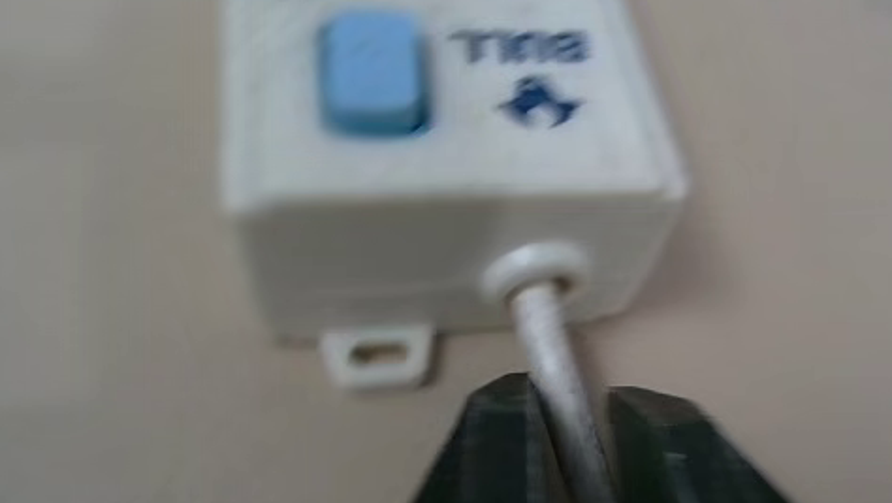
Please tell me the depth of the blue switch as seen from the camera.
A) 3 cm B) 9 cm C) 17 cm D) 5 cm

B

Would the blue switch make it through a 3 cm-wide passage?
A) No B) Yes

B

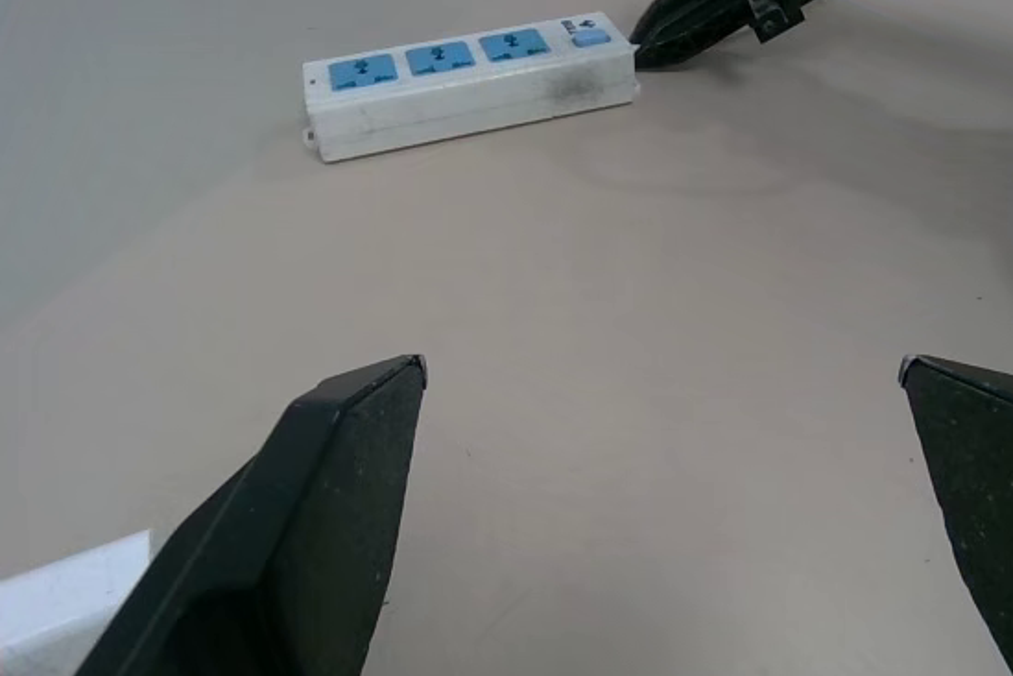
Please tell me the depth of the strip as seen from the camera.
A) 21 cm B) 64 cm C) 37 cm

C

